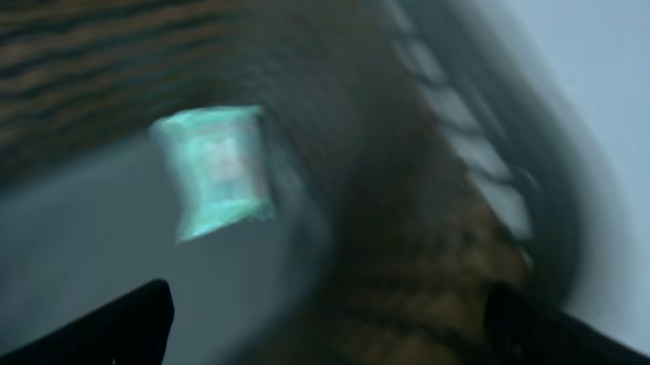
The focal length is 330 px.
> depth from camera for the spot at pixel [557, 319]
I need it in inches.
About 2.7 inches.
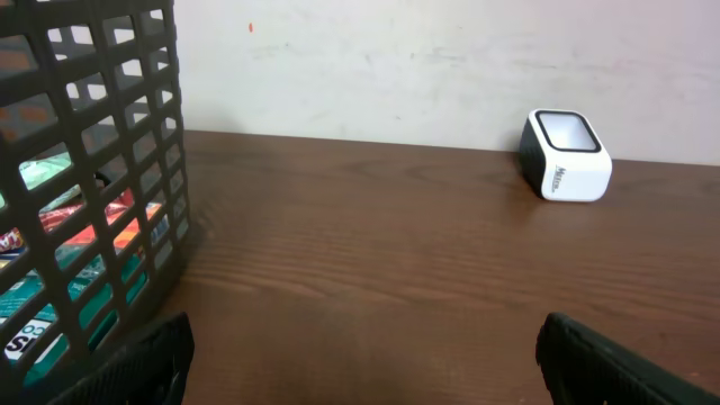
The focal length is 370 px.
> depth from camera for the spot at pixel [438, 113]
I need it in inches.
About 23.0 inches.
